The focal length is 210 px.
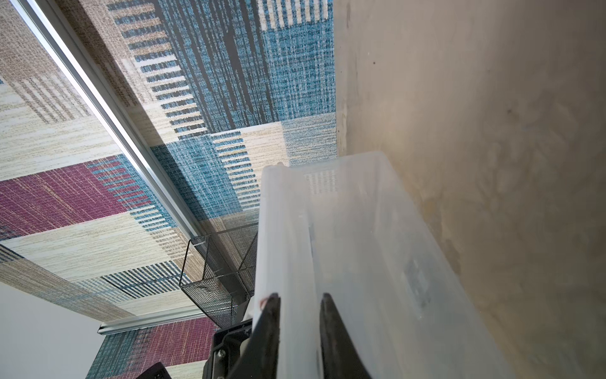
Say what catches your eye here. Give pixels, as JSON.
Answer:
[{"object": "white wall", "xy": [299, 249]}]

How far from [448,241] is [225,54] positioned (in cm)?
40.2

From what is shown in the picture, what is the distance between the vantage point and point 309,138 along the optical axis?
1.567 feet

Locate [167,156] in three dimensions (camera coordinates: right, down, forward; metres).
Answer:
(-0.288, -0.064, 0.465)

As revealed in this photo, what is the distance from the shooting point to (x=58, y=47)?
0.989 ft

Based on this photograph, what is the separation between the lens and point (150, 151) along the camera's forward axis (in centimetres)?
43.4

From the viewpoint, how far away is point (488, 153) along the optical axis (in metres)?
0.10

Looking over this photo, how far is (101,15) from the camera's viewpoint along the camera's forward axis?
0.32 metres

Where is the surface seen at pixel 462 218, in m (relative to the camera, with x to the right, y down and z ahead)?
(0.095, 0.016, 0.125)

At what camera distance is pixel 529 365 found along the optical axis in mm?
100

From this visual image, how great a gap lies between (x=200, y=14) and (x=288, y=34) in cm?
13.6

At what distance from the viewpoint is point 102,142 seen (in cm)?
42.3

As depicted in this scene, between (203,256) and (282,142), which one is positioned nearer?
(282,142)

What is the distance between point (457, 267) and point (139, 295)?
0.97 metres

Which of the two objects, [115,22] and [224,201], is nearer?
[115,22]

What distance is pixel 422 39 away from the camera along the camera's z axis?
0.13m

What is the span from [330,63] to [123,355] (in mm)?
1167
